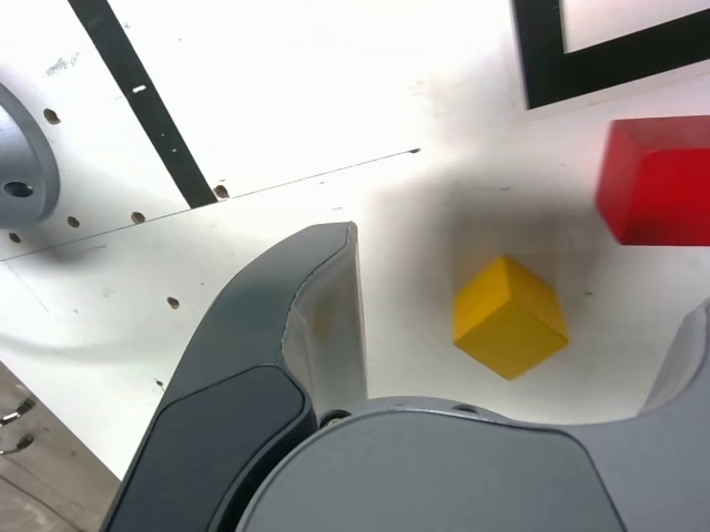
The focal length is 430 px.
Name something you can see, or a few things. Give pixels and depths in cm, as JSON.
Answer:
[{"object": "red cube", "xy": [659, 182], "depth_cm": 15.8}, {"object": "yellow cube", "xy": [509, 318], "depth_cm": 20.5}]

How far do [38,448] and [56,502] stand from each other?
0.548m

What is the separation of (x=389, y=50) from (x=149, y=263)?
8.06 inches

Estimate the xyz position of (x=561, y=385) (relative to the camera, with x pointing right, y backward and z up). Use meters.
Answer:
(0.135, -0.275, -0.076)

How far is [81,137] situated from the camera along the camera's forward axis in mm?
245

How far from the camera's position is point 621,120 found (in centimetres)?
18.4

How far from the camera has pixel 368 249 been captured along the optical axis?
0.815ft

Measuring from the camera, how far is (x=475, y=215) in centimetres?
22.3

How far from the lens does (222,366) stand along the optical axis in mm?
78

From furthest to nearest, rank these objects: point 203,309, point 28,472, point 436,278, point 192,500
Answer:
1. point 28,472
2. point 203,309
3. point 436,278
4. point 192,500

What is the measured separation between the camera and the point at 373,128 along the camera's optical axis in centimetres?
20.9

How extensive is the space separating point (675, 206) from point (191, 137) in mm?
224

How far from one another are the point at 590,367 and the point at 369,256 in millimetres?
152

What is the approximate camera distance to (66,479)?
2386 mm

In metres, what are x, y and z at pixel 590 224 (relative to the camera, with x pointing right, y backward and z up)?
(0.119, -0.214, 0.021)

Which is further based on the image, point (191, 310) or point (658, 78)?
point (191, 310)

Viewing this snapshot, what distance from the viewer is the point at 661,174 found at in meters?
0.156

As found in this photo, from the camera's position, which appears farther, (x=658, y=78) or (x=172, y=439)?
(x=658, y=78)
